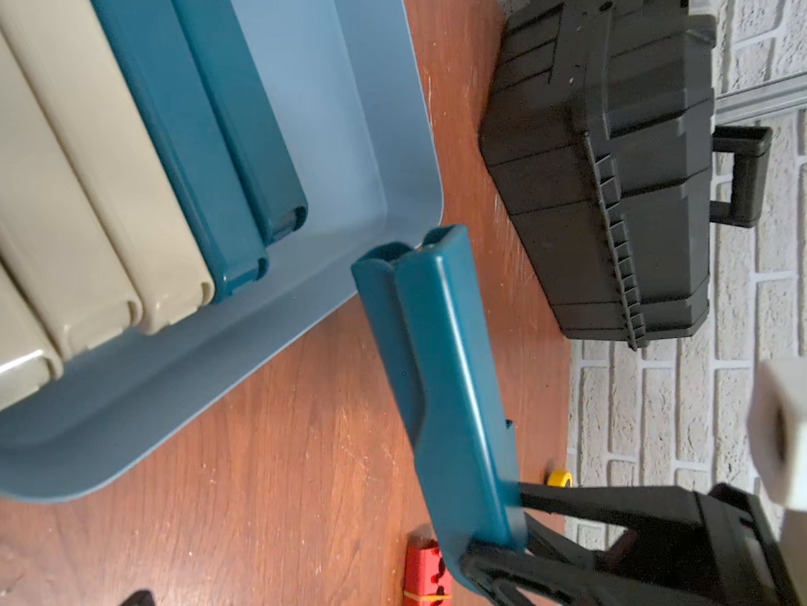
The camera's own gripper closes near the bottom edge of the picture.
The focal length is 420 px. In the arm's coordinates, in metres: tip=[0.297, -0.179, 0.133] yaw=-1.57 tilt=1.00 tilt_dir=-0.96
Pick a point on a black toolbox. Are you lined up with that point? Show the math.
Black toolbox: pixel (599, 132)
Where the gripper would land if lowered vertically: (129, 499)
Offset right in the image ≈ 0.325 m
Offset up in the image ≈ 0.240 m
Image right, in the arm's axes = (cos(yaw), sin(yaw)) = (cos(-1.57), sin(-1.57)) = (0.001, -1.000)
Image up, in the arm's axes = (-sin(yaw), cos(yaw)) = (1.000, 0.001)
Move = offset right × image right + offset up × image up = 0.325 × (0.001, -1.000) + 0.240 × (1.000, 0.001) = (0.240, -0.325) m
Target = tip + move = (0.297, -0.179) + (0.240, -0.325) = (0.537, -0.504) m
Length of the move = √(0.240² + (-0.325)²) = 0.404 m
Lined up (within 0.02 m)? 0.404 ≥ 0.02, so no
